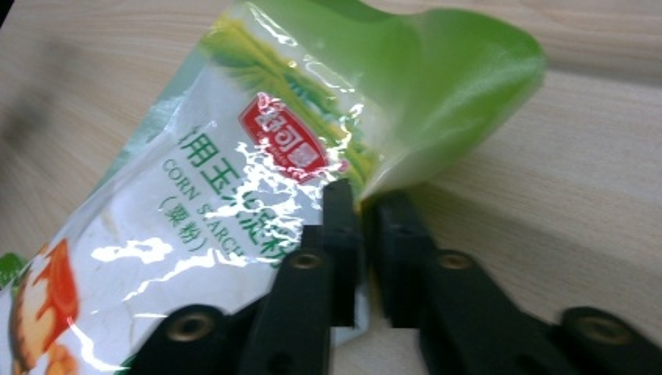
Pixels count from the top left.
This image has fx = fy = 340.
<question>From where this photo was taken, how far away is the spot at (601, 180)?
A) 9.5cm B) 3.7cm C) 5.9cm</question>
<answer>A)</answer>
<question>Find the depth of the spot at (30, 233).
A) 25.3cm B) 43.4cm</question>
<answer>A)</answer>
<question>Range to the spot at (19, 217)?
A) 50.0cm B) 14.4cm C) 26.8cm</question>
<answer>C)</answer>
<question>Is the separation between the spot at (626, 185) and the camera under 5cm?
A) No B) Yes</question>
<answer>A)</answer>
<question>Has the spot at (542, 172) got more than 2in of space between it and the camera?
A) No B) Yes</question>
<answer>B)</answer>
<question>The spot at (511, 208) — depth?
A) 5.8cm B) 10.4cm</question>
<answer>B)</answer>
